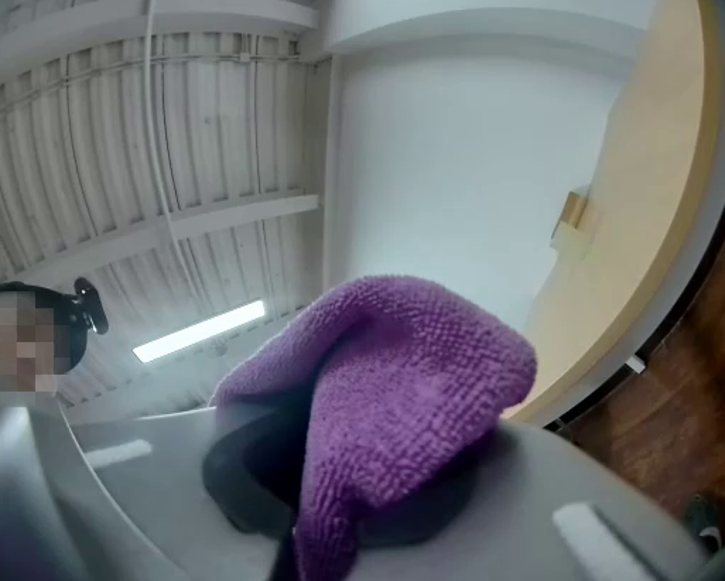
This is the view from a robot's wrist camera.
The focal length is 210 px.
Question: camera to the spot at pixel (x=246, y=291) distance pls
Answer: 224 cm

Question: camera to the spot at pixel (x=286, y=270) distance pls
Answer: 247 cm

Question: camera to the spot at pixel (x=461, y=229) distance pls
Answer: 124 cm

Question: camera to the spot at pixel (x=402, y=136) distance pls
Answer: 123 cm

